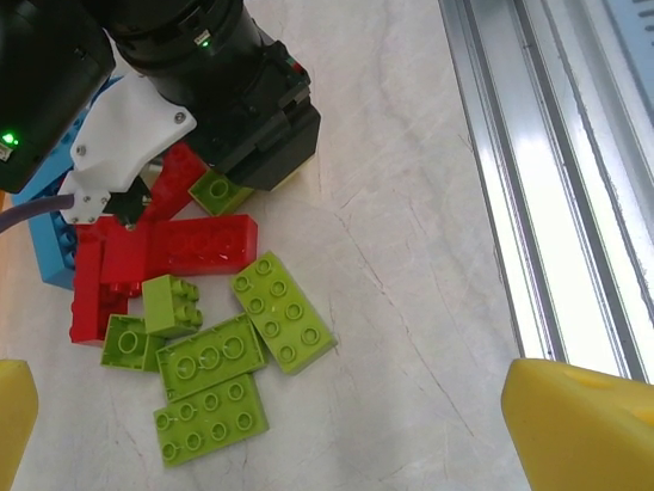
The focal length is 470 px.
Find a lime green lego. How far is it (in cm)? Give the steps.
Position in the image: (297, 337)
Edge pixels: (248, 267), (313, 361)
Span in the image = sqrt((313 - 248)**2 + (361 - 267)**2) = 114 px
Actual span ~ 6.4 cm
Depth = focal length * actual span / span in the image = 470 * 6.4 / 114 = 26.4 cm
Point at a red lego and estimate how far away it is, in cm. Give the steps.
Position in the image: (215, 245)
Edge pixels: (149, 248), (256, 243)
Span in the image = sqrt((256 - 149)**2 + (248 - 243)**2) = 107 px
Actual span ~ 6.9 cm
Depth = focal length * actual span / span in the image = 470 * 6.9 / 107 = 30.3 cm
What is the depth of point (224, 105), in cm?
22.4
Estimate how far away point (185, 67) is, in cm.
19.5
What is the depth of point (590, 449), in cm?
7.0
